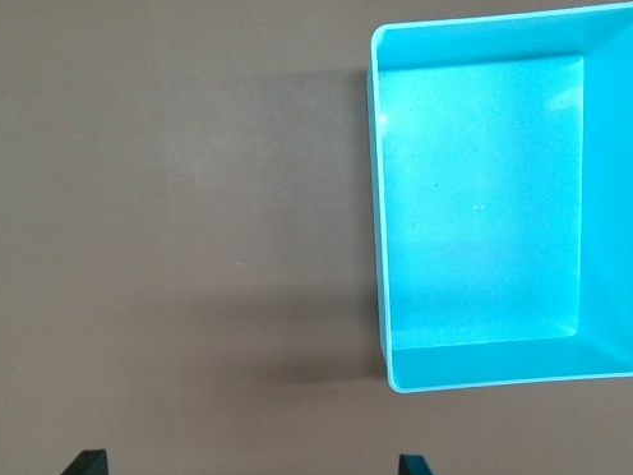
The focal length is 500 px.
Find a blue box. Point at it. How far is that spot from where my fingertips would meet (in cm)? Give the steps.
Where the fingertips would meet: pixel (257, 466), depth ≈ 16.4 cm
Blue box: pixel (514, 124), depth ≈ 51.1 cm
Forward = object depth − fingertip depth = 51.1 − 16.4 = 34.7 cm
Right of the fingertips ≈ 24.5 cm
Down from the fingertips ≈ -22.9 cm
Distance = √(forward² + right² + down²) = √(34.7² + 24.5² + (-22.9)²) = 48.3 cm
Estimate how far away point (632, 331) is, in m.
0.464
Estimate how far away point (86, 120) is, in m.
0.517
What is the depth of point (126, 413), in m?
0.571
